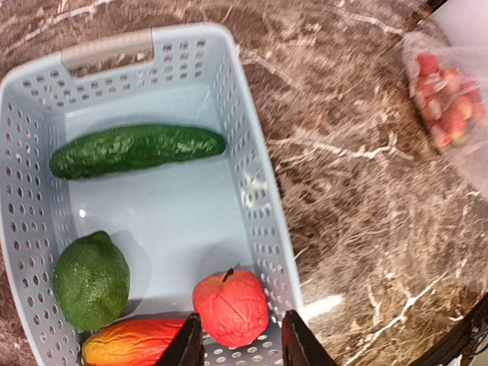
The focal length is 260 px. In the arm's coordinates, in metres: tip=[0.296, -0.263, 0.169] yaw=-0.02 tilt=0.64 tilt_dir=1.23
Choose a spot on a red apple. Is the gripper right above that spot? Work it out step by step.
Red apple: at (229, 300)
Spot straight below the gripper: (209, 275)
Gap right in the image ~ 0.012 m
Gap up in the image ~ -0.017 m
Image right, in the arm's axes = (cos(yaw), sin(yaw)) = (cos(-0.02), sin(-0.02)) = (1.000, -0.020)
Image up, in the arm's axes = (-sin(yaw), cos(yaw)) = (0.020, 1.000)
Move = gap right * image right + gap up * image up = 0.012 * (1.000, -0.020) + (-0.017) * (0.020, 1.000) = (0.012, -0.017) m
Target = tip + move = (0.296, -0.263) + (0.012, -0.017) = (0.308, -0.280) m
Distance to move = sqrt(0.012**2 + (-0.017)**2) = 0.021 m
Lined up (within 0.02 m)? 0.021 >= 0.02, so no
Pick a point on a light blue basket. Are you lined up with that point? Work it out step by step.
Light blue basket: at (187, 221)
Spot straight below the gripper: (209, 275)
Gap right in the image ~ -0.017 m
Gap up in the image ~ 0.047 m
Image right, in the arm's axes = (cos(yaw), sin(yaw)) = (cos(-0.02), sin(-0.02)) = (1.000, -0.020)
Image up, in the arm's axes = (-sin(yaw), cos(yaw)) = (0.020, 1.000)
Move = gap right * image right + gap up * image up = -0.017 * (1.000, -0.020) + 0.047 * (0.020, 1.000) = (-0.016, 0.047) m
Target = tip + move = (0.296, -0.263) + (-0.016, 0.047) = (0.280, -0.216) m
Distance to move = sqrt((-0.016)**2 + 0.047**2) = 0.050 m
Lined up (within 0.02 m)? 0.050 >= 0.02, so no
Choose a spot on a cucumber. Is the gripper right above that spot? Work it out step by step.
Cucumber: at (139, 146)
Spot straight below the gripper: (209, 275)
Gap right in the image ~ -0.061 m
Gap up in the image ~ 0.108 m
Image right, in the arm's axes = (cos(yaw), sin(yaw)) = (cos(-0.02), sin(-0.02)) = (1.000, -0.020)
Image up, in the arm's axes = (-sin(yaw), cos(yaw)) = (0.020, 1.000)
Move = gap right * image right + gap up * image up = -0.061 * (1.000, -0.020) + 0.108 * (0.020, 1.000) = (-0.059, 0.109) m
Target = tip + move = (0.296, -0.263) + (-0.059, 0.109) = (0.237, -0.154) m
Distance to move = sqrt((-0.059)**2 + 0.109**2) = 0.124 m
Lined up (within 0.02 m)? 0.124 >= 0.02, so no
